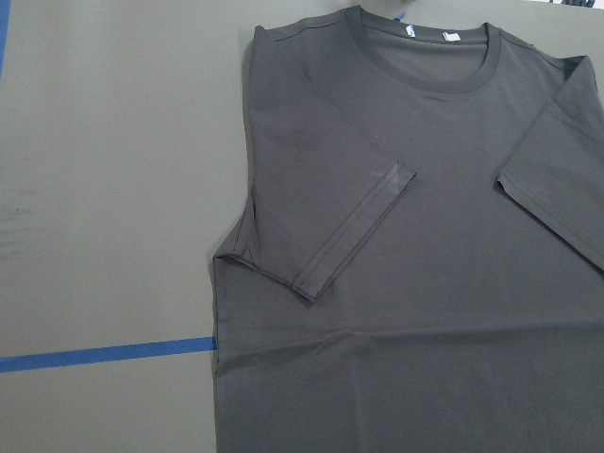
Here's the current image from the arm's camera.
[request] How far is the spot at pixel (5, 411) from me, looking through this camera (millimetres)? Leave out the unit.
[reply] 290
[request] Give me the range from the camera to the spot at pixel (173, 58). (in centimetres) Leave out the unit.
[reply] 42
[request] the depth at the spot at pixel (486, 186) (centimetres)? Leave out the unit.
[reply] 45
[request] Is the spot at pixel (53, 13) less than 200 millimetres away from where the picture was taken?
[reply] nope
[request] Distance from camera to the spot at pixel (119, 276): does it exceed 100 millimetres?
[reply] yep
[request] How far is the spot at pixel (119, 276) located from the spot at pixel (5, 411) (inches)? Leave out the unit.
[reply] 4
